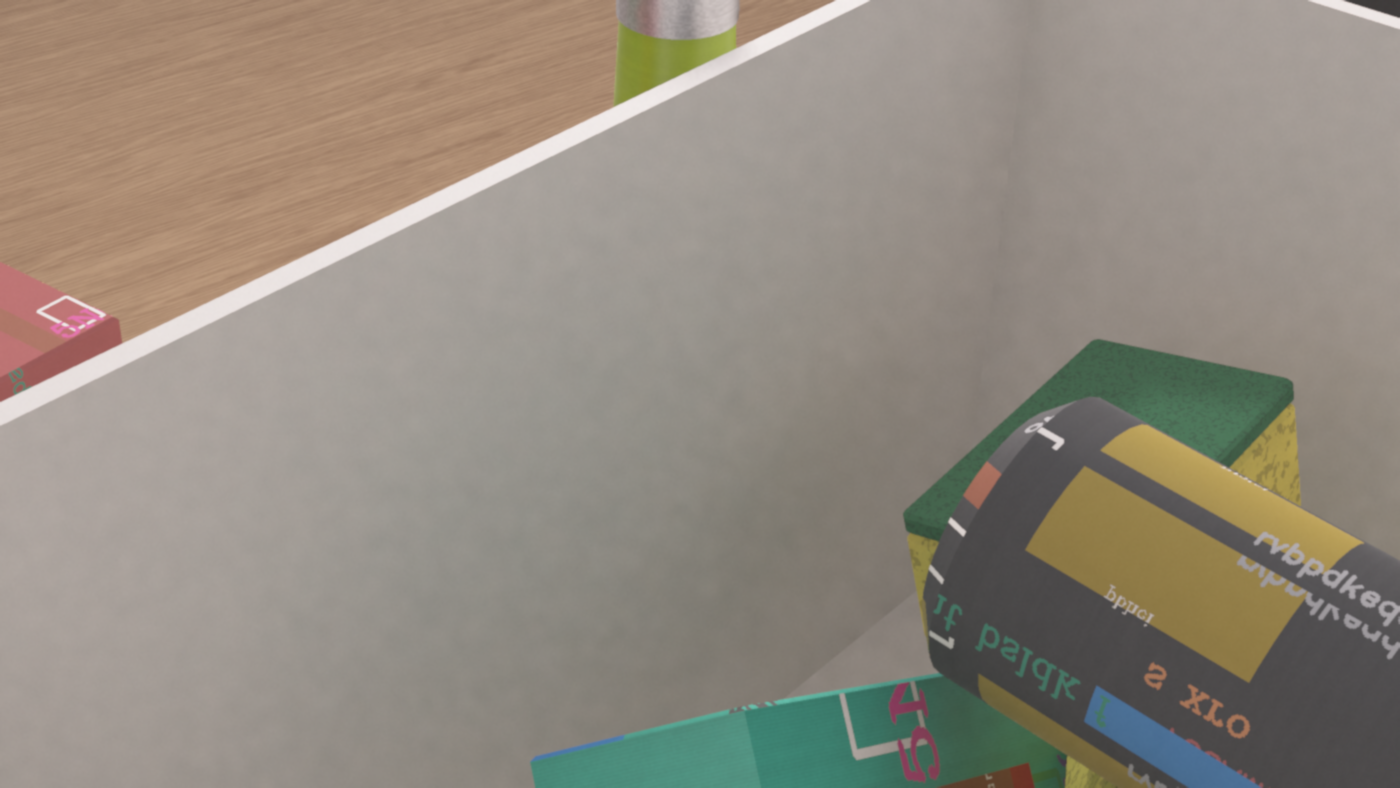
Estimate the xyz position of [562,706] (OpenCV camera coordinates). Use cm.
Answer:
(-3.4, 7.8, 52.0)

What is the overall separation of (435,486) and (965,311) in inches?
8.49

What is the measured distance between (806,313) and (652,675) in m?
0.10

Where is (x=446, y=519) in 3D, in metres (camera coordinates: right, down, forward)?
(-0.055, 0.027, 0.452)

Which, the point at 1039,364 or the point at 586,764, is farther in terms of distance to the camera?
the point at 1039,364

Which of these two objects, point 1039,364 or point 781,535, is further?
point 1039,364

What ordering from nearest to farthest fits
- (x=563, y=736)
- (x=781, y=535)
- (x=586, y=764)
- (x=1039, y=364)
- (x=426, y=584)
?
1. (x=586, y=764)
2. (x=426, y=584)
3. (x=563, y=736)
4. (x=781, y=535)
5. (x=1039, y=364)

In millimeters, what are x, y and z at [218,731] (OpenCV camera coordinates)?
(-97, 68, 421)

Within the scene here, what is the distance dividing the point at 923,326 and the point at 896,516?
66 millimetres

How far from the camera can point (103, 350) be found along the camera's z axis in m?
0.42

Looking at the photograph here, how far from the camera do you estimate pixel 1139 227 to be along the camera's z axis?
57.2 centimetres

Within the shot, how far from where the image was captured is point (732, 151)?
1.580 feet

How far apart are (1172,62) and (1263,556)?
0.22m

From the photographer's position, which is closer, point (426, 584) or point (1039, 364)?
point (426, 584)

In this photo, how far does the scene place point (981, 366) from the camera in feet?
2.07

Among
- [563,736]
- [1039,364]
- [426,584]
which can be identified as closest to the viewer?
[426,584]

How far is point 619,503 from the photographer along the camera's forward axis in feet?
1.65

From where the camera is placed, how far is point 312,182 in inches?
110.76

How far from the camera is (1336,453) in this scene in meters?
0.56

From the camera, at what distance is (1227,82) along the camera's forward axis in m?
0.54

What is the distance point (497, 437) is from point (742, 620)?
14.4 centimetres

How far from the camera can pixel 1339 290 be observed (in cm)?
53.9

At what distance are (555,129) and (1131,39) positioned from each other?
245.4cm
